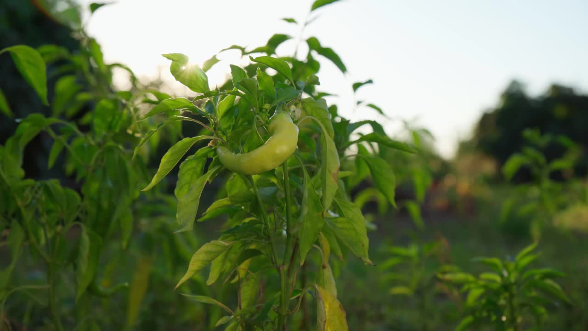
Edge to edge, how wide is the green pepper, in m? Digits only.
0.028
How much is the width of the plant stem at pixel (287, 252), in m? Digits only.
0.009
Judging from the image, how far is the pepper plant at pixel (508, 293) from the narrow pointed leaf at pixel (204, 258), in m? Digits only.
0.734
